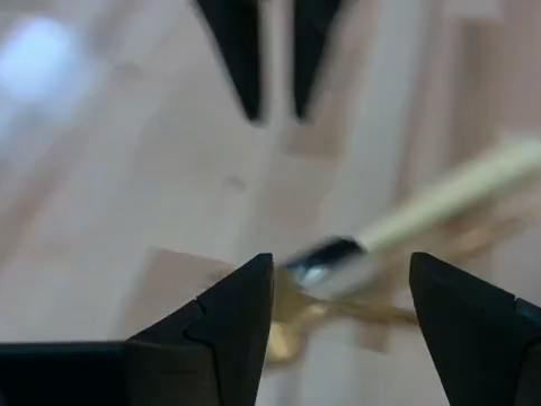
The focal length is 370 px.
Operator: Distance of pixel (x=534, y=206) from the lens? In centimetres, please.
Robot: 17.8 centimetres
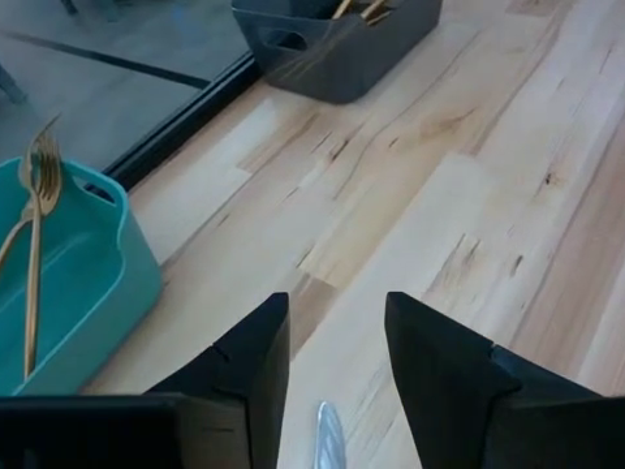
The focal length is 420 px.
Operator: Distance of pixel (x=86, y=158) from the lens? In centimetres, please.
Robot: 194.4 centimetres
